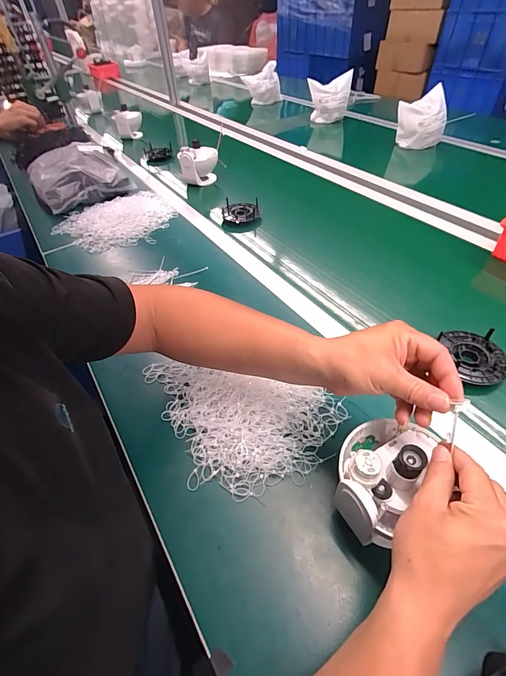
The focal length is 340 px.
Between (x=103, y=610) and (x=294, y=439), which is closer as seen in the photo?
(x=103, y=610)

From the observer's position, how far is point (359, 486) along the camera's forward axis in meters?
0.32

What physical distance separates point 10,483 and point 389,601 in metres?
0.28

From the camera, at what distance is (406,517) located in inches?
10.54

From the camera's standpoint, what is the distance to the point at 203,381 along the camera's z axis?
19.43 inches

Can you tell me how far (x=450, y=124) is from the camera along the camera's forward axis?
4.498 ft

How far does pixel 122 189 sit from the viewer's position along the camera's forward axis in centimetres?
94.9

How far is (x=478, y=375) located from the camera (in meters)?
0.48

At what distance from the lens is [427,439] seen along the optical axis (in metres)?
0.36

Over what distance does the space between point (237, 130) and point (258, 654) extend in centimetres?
155.1

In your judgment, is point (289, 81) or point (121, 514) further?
point (289, 81)

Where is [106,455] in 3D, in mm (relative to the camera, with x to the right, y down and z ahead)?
(-156, 125, 364)

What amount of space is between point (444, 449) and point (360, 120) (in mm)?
1542

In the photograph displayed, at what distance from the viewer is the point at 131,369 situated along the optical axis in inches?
21.08

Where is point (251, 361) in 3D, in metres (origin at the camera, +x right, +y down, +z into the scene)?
(-0.001, 0.025, 0.371)

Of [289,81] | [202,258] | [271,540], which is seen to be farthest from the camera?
[289,81]

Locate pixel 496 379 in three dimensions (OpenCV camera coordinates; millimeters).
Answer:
(339, 58, 478)

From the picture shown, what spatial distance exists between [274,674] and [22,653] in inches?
8.18

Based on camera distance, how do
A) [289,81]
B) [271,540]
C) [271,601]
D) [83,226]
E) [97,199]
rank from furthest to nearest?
[289,81] > [97,199] > [83,226] > [271,540] > [271,601]

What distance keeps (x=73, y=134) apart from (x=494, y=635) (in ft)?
4.90

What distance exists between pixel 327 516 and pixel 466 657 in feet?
0.51

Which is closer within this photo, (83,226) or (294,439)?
(294,439)

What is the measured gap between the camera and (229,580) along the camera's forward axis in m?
0.35
